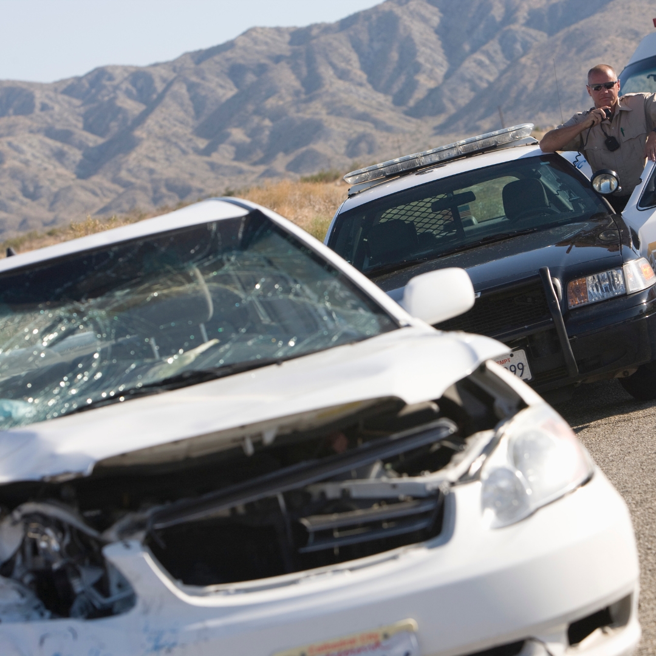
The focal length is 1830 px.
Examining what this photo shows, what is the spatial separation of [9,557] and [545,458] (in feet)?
4.58

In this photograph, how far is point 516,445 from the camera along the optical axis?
482 cm

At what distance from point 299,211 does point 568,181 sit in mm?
41221

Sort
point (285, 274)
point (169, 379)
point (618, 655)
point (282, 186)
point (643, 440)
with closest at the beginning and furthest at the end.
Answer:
point (618, 655) < point (169, 379) < point (285, 274) < point (643, 440) < point (282, 186)

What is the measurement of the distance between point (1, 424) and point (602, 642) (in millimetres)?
2202

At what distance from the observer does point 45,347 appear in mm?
6508

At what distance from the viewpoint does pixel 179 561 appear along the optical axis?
475 cm

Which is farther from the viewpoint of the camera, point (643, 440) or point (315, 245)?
point (643, 440)

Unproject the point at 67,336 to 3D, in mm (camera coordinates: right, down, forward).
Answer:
(-913, 31, 6430)

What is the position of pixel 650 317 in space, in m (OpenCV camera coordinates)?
(1.72, -0.06, 9.77)

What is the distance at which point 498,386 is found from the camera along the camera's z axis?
5.41 meters

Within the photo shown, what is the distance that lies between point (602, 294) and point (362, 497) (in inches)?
209

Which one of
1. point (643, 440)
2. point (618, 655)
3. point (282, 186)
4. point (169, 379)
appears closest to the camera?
point (618, 655)

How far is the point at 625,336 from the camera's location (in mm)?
9656

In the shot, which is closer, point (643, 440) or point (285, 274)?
point (285, 274)

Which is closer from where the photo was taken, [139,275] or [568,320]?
[139,275]

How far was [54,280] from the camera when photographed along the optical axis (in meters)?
6.51

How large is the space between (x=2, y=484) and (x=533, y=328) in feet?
18.4

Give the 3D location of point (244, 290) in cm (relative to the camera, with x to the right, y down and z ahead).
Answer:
(-30, -13, 652)

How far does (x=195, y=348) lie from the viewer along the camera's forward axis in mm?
5992

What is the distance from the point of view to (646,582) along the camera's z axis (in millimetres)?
6184

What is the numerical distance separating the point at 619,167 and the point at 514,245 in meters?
3.15

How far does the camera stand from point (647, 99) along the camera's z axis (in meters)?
13.8
